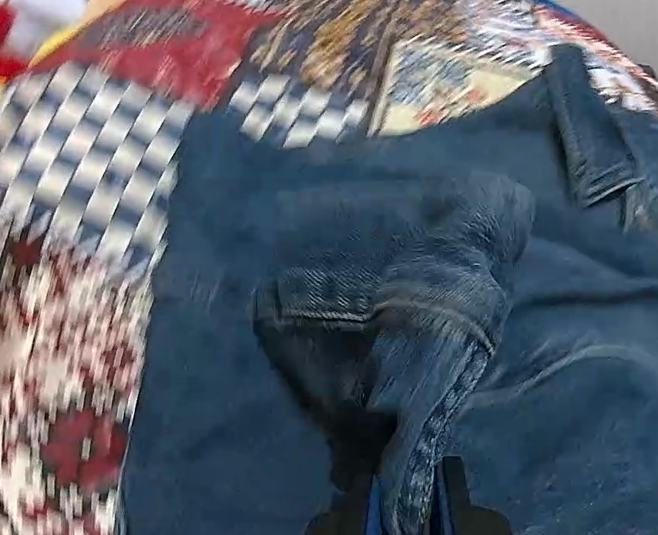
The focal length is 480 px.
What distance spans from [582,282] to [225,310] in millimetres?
155

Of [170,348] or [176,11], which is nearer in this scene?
[170,348]

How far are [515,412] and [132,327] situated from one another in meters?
0.168

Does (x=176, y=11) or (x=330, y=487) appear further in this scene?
(x=176, y=11)

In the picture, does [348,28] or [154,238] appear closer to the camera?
[154,238]

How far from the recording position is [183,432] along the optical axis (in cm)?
14.5

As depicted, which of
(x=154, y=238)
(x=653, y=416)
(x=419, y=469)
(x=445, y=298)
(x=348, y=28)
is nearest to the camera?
(x=419, y=469)

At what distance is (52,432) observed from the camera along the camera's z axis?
0.167 metres

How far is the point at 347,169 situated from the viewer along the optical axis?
0.217 m

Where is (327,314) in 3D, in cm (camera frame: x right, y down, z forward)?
(0.0, 1.5, 15.6)

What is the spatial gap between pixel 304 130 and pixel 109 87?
0.411ft

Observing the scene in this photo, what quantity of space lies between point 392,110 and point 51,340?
0.238 meters

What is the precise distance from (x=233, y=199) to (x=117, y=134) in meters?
0.099

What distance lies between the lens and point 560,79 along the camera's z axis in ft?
0.792

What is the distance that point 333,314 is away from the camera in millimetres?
156

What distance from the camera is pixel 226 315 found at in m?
0.171

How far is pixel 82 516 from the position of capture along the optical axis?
15.1 centimetres

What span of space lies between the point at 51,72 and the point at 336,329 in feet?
0.778

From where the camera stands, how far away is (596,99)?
0.812 ft

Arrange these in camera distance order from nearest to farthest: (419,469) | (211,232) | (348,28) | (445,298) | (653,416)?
(419,469)
(445,298)
(653,416)
(211,232)
(348,28)

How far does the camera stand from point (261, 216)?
0.647ft

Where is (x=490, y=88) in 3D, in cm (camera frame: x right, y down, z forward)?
(10.6, -13.0, 30.3)

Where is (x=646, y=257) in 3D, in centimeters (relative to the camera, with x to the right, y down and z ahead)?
(17.3, -1.3, 21.9)
